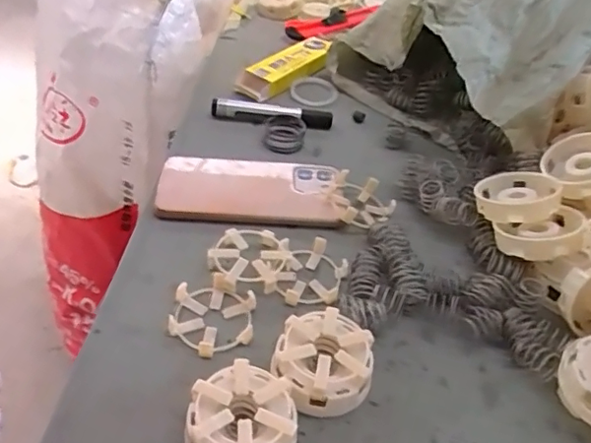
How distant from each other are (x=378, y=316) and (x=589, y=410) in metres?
0.146

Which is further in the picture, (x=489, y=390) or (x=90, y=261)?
(x=90, y=261)

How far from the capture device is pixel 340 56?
0.691 meters

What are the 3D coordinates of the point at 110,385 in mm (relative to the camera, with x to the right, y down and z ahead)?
(-120, 107, 362)

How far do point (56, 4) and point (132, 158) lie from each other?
0.199 metres

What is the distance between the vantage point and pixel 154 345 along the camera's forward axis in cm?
38.9

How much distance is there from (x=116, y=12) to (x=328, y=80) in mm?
254

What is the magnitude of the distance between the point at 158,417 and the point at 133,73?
419mm

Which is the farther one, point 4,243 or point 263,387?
point 4,243

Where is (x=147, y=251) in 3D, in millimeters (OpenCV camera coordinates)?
(-122, 25, 458)

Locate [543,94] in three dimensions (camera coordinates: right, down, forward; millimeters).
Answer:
(227, -117, 511)

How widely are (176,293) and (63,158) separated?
462 millimetres

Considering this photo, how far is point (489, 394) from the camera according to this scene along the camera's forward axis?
1.258 feet

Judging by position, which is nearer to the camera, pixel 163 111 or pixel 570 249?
pixel 570 249

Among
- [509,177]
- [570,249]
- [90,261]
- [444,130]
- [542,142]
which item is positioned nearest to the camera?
[570,249]

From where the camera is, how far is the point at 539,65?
1.763 feet

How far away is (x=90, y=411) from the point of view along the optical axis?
34.9 centimetres

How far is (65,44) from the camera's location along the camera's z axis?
681 millimetres

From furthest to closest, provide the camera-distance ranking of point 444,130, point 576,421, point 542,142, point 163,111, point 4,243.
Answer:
point 4,243
point 163,111
point 444,130
point 542,142
point 576,421

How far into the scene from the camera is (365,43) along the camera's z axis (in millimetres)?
653

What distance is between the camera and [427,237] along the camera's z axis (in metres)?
0.505

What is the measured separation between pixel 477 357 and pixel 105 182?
553 millimetres

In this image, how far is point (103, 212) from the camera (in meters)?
0.792
